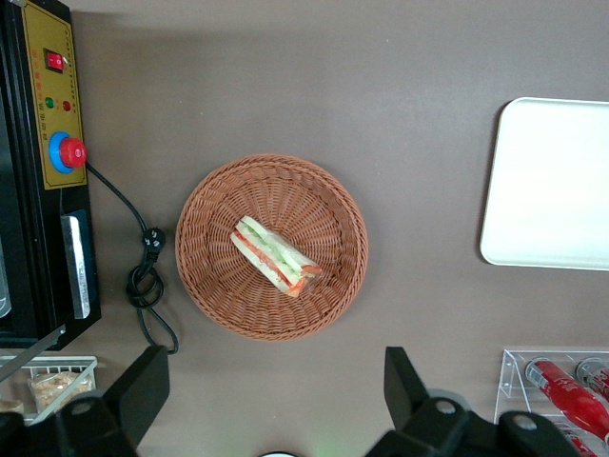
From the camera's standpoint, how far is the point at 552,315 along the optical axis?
25.20 inches

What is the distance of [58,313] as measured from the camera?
512 millimetres

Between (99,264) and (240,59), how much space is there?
408 millimetres

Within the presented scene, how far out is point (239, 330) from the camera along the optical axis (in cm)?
58.8

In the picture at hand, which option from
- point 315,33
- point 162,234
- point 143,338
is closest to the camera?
point 315,33

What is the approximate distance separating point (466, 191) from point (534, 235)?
5.44 inches

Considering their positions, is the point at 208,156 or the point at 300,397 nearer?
the point at 208,156

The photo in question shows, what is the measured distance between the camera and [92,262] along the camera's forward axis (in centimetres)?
60.3

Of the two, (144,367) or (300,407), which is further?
(300,407)

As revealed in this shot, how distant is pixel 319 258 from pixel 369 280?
0.098 m

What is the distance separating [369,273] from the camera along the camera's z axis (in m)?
0.625

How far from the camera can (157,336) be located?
650 millimetres

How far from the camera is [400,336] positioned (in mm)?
650

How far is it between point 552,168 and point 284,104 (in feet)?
1.430

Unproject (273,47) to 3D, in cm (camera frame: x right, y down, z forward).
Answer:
(-5.0, -27.9, 55.1)

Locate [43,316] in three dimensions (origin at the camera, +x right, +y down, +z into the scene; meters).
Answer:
(-0.360, 0.113, 0.500)

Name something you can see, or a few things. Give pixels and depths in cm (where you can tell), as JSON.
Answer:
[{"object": "cream-beige tray", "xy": [551, 181], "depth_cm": 58.9}, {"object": "sandwich", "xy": [277, 257], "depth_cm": 51.7}, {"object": "red button", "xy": [73, 152], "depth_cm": 50.8}, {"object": "round reddish-brown wicker basket", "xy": [219, 277], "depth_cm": 61.2}, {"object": "coiled cable", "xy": [143, 277]}]

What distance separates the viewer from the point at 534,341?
651 mm
